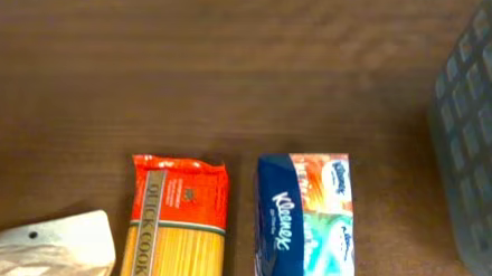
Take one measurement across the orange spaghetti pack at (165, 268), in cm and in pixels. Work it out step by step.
Real span ≈ 8.0 cm
Endpoints: (124, 265), (220, 273)
Span in the image = √((220 - 124)² + (273 - 265)²) = 96 px
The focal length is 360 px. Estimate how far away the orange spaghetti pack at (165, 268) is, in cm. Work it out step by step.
Depth = focal length · real span / span in the image = 360 · 8.0 / 96 = 30.0 cm
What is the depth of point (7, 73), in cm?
44.2
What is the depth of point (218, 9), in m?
0.455
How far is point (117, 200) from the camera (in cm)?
35.7
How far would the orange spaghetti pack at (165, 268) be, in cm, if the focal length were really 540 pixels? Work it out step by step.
Depth = focal length · real span / span in the image = 540 · 8.0 / 96 = 45.0 cm
